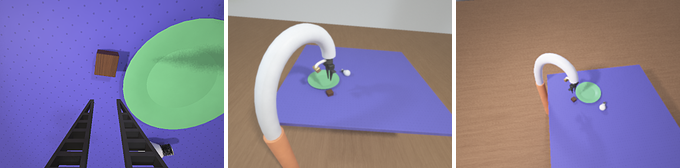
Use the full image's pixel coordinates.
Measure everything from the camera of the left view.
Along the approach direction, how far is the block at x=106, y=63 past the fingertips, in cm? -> 10.1 centimeters
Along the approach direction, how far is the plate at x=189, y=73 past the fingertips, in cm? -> 12.3 centimeters
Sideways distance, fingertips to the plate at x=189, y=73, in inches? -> right: 6.7 inches
